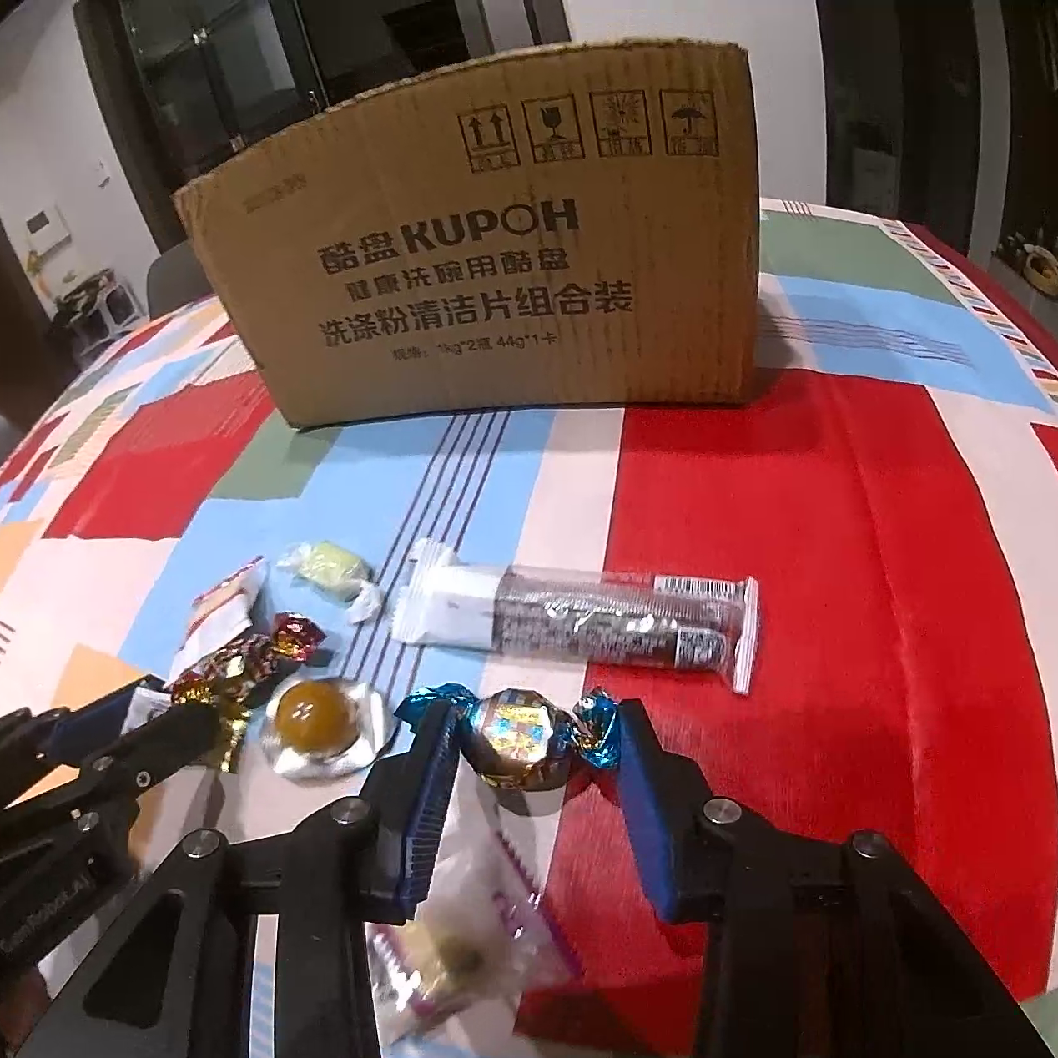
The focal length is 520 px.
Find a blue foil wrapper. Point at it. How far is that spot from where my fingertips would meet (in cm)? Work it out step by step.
Where the fingertips would meet: at (537, 716), depth: about 12.9 cm
Blue foil wrapper: at (593, 736), depth: about 11.5 cm
Ahead = object depth - fingertip depth = 11.5 - 12.9 = -1.4 cm
Right of the fingertips: about 1.3 cm
Down from the fingertips: about 0.1 cm
Straight-line distance = sqrt(ahead^2 + right^2 + down^2) = sqrt((-1.4)^2 + 1.3^2 + 0.1^2) = 1.9 cm
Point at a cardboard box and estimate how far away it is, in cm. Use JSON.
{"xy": [524, 228], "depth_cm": 15.0}
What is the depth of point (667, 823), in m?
0.075
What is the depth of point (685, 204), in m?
0.131
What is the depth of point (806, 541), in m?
0.157
